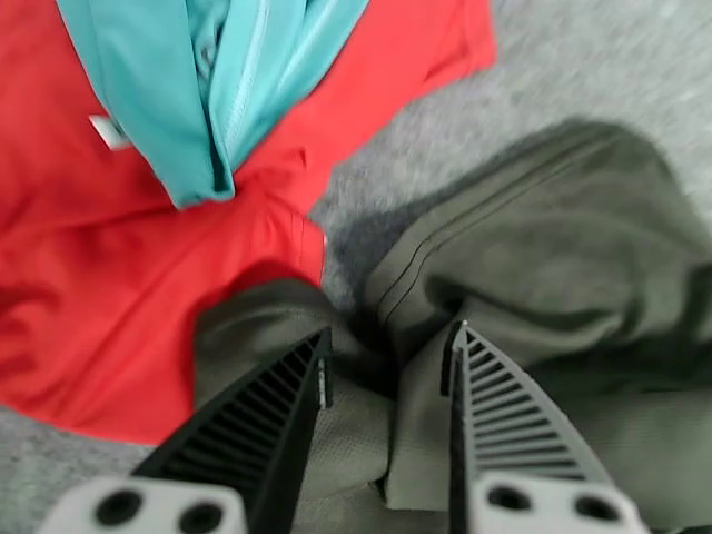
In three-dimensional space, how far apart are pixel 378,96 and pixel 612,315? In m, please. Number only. 0.141
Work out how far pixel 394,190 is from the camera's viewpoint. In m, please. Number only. 0.237
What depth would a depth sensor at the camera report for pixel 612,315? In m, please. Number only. 0.220
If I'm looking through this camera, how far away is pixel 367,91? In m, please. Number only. 0.224
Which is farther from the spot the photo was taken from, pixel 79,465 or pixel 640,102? pixel 640,102
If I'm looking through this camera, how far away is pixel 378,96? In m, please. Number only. 0.226
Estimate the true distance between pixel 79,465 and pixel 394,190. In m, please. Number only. 0.179
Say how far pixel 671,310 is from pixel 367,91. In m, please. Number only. 0.166
